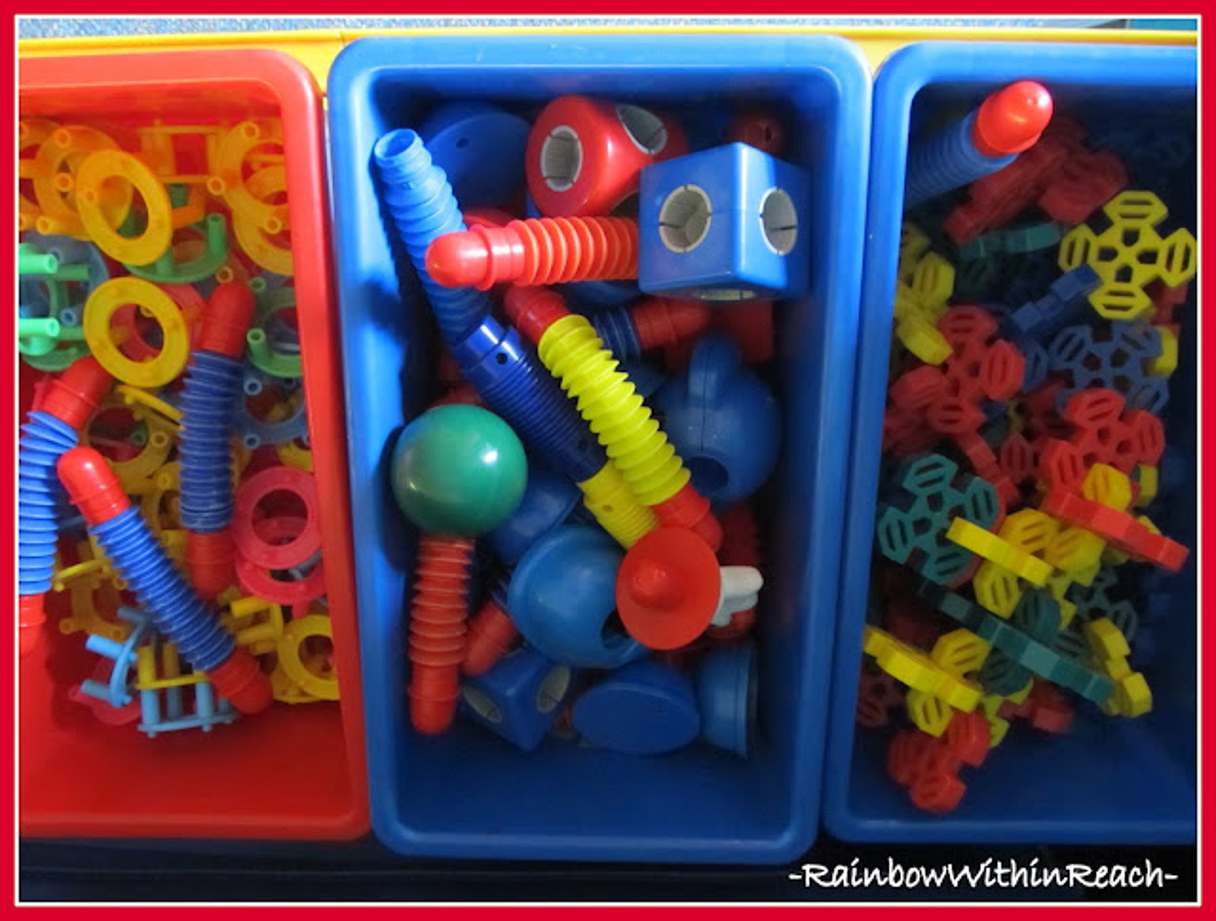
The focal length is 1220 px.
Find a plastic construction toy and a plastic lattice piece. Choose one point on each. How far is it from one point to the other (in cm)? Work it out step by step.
Plastic construction toy: at (211, 437), depth: about 64.0 cm
Plastic lattice piece: at (1021, 646), depth: about 61.5 cm
Difference in the image plane: about 42.9 cm
Depth difference = 64.0 - 61.5 = 2.5 cm
Straight-line distance = sqrt(difference in the image plane^2 + depth difference^2) = sqrt(42.9^2 + 2.5^2) = 43.0 cm
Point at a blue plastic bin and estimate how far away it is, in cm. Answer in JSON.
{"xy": [808, 479], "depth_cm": 59.1}
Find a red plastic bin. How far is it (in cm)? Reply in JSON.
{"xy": [282, 739], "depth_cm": 70.9}
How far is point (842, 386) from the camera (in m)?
0.57
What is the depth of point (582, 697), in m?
0.66
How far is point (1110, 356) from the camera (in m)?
0.64
